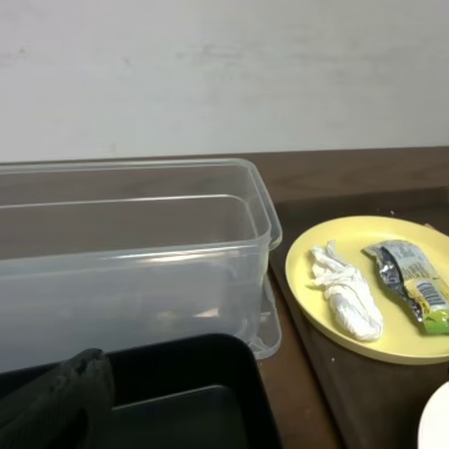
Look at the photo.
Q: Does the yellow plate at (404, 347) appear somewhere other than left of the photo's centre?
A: yes
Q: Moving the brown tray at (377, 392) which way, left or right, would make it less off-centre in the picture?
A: left
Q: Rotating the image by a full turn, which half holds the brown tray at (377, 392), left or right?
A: right
